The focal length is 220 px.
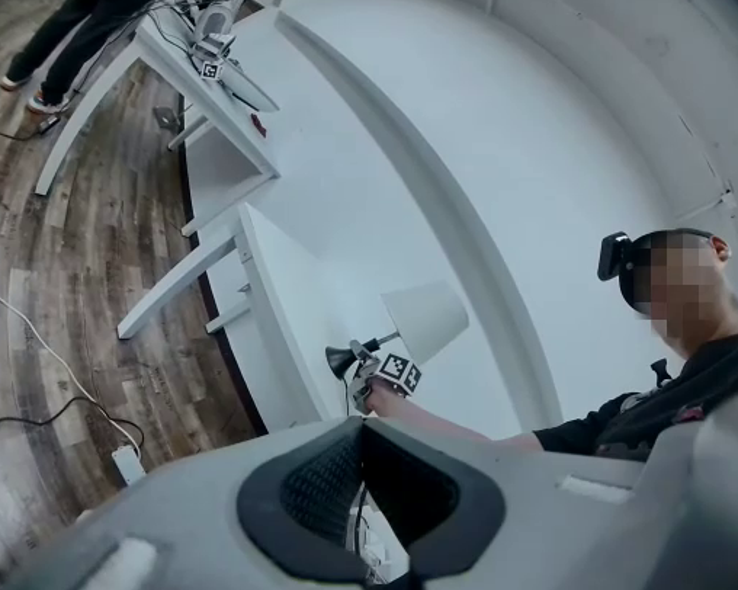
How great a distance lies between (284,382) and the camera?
1.404ft

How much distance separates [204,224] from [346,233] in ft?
3.025

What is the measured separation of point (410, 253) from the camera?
3.282ft

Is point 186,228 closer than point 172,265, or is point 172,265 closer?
point 172,265

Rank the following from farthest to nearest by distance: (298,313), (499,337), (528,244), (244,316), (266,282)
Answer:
(244,316) > (499,337) > (528,244) > (298,313) > (266,282)

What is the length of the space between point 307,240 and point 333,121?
792mm

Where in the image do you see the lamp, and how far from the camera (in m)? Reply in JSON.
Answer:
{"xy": [424, 314], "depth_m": 0.494}

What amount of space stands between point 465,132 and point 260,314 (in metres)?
1.176

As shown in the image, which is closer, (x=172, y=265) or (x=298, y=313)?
(x=298, y=313)

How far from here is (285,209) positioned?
1.085 metres

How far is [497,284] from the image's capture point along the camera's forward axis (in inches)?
36.32

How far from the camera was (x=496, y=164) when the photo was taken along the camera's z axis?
34.07 inches

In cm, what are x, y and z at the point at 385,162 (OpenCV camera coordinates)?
(9.2, -70.1, 107.3)

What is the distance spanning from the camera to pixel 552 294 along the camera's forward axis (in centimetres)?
77.5

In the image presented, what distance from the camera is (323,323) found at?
641mm

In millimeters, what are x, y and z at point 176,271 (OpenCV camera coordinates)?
(-546, -77, 502)

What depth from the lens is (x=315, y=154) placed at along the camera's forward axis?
1112 mm

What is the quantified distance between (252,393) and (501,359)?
1.239 meters
